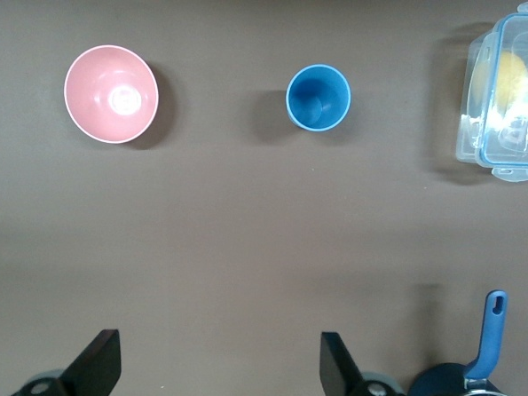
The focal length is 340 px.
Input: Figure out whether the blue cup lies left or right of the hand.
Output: right
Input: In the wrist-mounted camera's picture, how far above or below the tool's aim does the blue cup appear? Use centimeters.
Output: up by 19.5
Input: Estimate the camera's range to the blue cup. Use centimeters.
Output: 52.2
